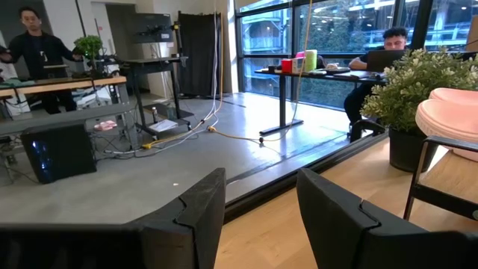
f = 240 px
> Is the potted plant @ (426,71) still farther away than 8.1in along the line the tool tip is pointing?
Yes.
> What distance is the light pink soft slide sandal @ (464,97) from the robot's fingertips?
I'd put it at 32cm.
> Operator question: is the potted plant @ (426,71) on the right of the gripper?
Yes.
